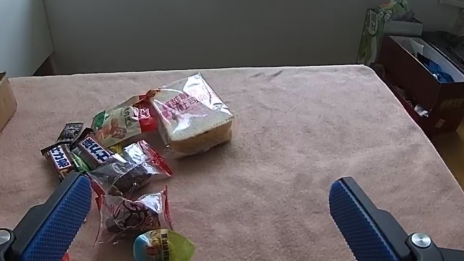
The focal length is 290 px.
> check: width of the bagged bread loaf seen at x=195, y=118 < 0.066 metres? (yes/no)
No
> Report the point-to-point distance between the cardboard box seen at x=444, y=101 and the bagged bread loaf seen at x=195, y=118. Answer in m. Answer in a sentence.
The 3D distance between the cardboard box seen at x=444, y=101 and the bagged bread loaf seen at x=195, y=118 comes to 0.706 metres.
